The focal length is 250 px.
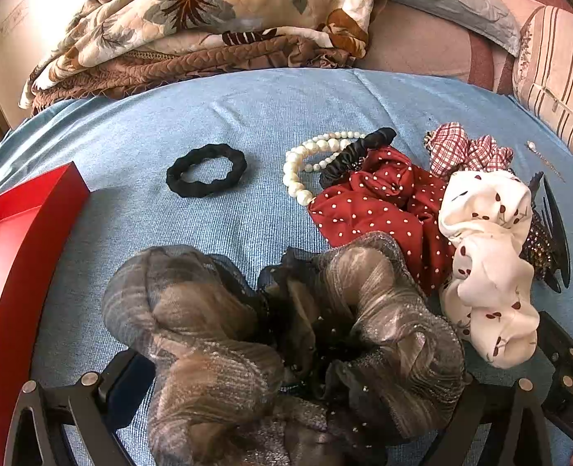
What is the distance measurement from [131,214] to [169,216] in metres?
0.033

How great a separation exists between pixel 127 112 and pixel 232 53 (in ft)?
0.620

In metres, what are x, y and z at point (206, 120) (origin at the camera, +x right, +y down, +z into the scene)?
(-0.078, -0.114, 0.226)

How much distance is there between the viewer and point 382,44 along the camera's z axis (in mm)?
345

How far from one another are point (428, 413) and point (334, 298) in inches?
1.87

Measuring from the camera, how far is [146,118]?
25.0 cm

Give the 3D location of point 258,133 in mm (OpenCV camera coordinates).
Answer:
(-23, -84, 203)

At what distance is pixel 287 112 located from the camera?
0.227 m

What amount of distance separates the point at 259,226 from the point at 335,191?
0.046 meters

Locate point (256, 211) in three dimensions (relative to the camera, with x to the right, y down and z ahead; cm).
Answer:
(-1.7, -1.2, 14.7)

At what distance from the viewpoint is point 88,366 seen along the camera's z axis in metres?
0.085

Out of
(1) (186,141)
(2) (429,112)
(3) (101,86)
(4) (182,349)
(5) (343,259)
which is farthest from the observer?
(3) (101,86)

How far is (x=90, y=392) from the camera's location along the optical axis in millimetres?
50

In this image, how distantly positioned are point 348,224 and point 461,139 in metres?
0.116

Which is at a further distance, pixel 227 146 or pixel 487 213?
pixel 227 146

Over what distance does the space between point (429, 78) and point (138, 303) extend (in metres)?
0.513

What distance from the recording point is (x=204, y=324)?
58 millimetres

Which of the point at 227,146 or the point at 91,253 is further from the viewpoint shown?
the point at 227,146

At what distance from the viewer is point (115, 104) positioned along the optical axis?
0.302 meters

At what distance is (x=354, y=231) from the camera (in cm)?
11.1

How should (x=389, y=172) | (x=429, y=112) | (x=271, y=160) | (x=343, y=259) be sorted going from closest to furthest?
(x=343, y=259) < (x=389, y=172) < (x=271, y=160) < (x=429, y=112)

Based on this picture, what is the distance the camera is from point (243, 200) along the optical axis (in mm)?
153

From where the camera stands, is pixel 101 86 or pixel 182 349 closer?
pixel 182 349
